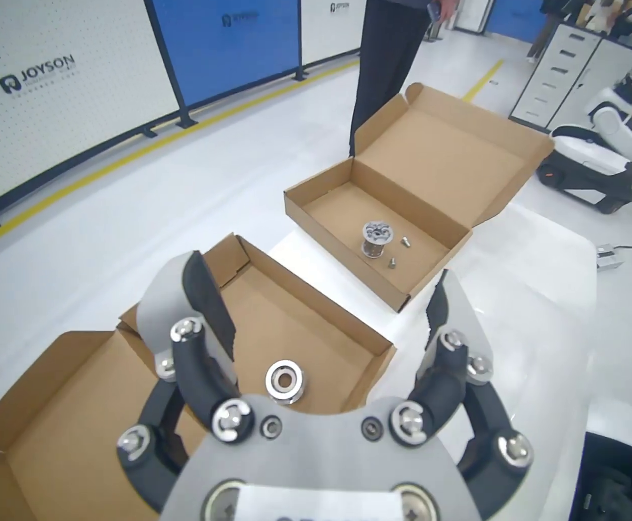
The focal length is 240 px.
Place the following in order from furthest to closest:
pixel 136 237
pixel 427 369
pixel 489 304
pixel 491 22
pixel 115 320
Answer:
pixel 491 22 → pixel 136 237 → pixel 115 320 → pixel 489 304 → pixel 427 369

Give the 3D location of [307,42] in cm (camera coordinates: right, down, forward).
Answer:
(-8.3, -213.4, 225.8)

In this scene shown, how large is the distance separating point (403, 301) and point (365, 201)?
283 mm

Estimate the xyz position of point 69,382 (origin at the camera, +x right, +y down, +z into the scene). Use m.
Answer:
(-0.314, 0.155, 0.279)

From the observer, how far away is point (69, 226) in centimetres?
124.6

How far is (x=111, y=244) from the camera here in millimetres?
1202

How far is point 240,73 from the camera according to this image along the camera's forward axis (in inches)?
75.11

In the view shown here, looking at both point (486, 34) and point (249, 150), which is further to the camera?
point (486, 34)

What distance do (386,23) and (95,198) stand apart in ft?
5.738

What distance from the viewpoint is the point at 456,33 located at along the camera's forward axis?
3.928 m

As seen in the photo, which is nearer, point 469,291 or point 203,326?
point 203,326

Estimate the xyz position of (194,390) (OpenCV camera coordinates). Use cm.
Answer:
(-3.5, 3.7, 6.7)

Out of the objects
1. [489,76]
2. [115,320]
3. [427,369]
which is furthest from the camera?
[489,76]

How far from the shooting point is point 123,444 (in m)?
0.063

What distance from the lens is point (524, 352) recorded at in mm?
388

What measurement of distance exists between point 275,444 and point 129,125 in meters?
2.158

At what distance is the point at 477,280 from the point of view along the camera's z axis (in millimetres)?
467

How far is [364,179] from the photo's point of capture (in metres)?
0.591

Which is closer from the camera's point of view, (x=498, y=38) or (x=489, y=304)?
(x=489, y=304)

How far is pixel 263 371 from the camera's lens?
1.158 feet

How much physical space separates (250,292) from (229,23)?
2.222 metres

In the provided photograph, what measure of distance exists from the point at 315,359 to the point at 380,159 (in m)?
0.455

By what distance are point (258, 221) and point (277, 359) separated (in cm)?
107.9
